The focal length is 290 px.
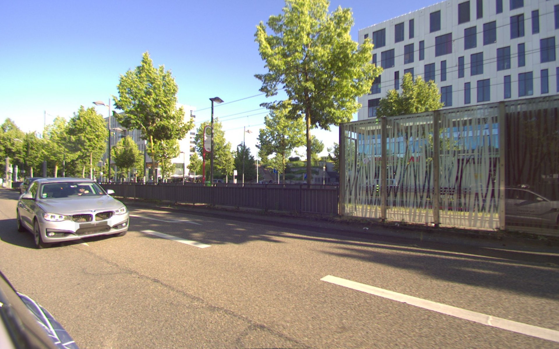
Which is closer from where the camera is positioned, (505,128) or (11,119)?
(505,128)

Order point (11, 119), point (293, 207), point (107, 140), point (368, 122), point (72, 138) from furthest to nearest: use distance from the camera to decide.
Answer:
point (11, 119)
point (107, 140)
point (72, 138)
point (293, 207)
point (368, 122)

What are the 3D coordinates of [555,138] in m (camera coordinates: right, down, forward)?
(5.23, -0.65, 5.42)

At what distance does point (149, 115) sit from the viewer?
15374 millimetres

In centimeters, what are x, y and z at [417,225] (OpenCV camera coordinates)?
(335, 119, 685)

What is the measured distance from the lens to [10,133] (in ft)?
155

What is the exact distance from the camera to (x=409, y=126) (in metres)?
8.55

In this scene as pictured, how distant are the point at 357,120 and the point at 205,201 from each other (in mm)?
7207

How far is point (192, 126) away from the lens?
16.0 metres

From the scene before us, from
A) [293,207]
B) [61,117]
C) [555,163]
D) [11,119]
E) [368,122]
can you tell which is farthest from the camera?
[11,119]

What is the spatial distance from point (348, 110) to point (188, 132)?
384 inches

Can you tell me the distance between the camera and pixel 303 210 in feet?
29.3

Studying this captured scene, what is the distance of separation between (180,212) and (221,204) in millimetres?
1846

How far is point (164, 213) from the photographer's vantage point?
39.8 feet

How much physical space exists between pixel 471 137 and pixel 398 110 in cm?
1215

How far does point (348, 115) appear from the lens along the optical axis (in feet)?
32.1

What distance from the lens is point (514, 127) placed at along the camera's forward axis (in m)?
5.90

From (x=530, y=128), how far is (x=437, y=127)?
63.3 inches

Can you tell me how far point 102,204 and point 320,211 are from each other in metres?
6.09

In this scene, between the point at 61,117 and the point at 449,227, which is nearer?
the point at 449,227

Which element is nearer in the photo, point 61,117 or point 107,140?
point 107,140

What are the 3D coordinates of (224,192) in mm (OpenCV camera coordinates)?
(-1983, 721, 11372)

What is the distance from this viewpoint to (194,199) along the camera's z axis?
12628mm
